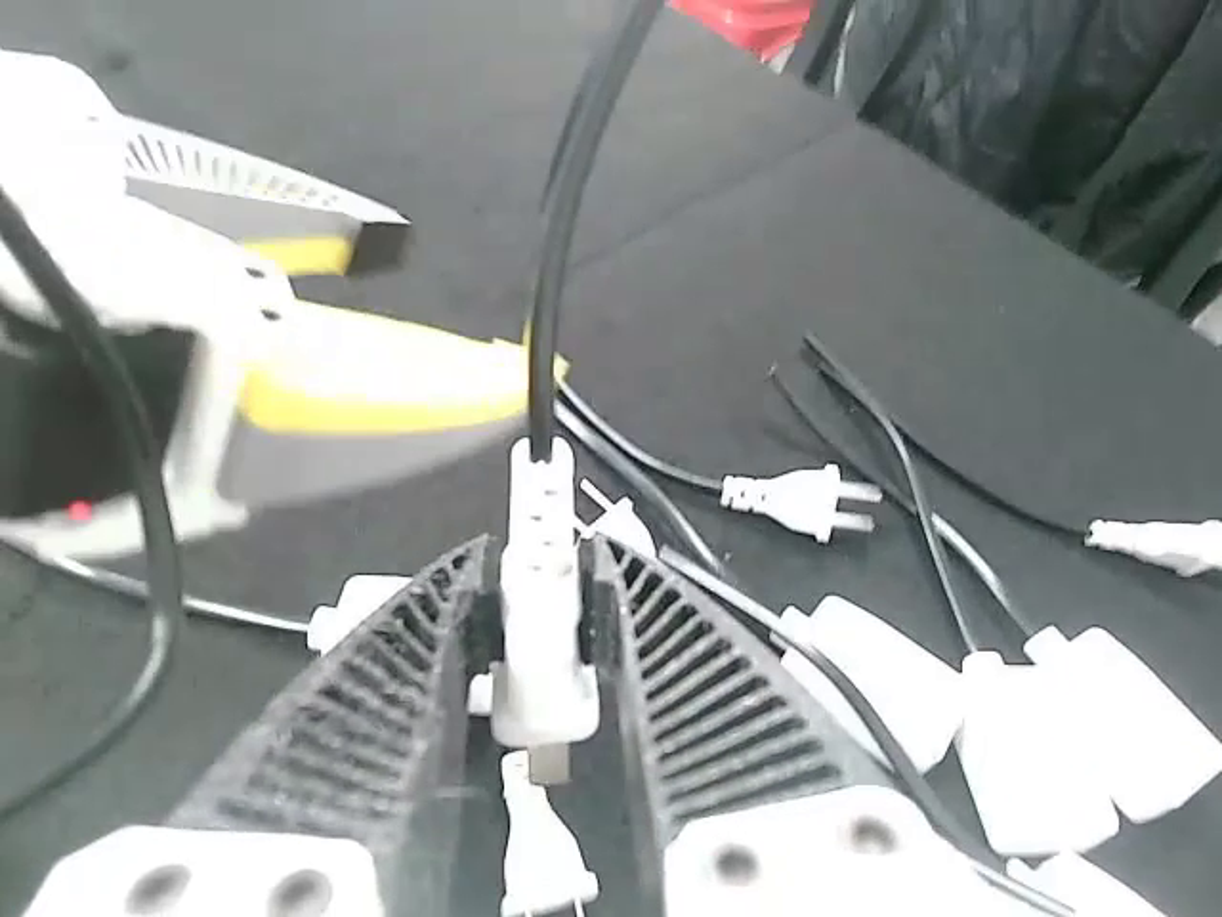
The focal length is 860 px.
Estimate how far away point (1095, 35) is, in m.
0.531
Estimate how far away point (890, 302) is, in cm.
39.1
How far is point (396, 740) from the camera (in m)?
0.091
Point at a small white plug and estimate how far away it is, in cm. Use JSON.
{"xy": [804, 497], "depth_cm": 29.7}
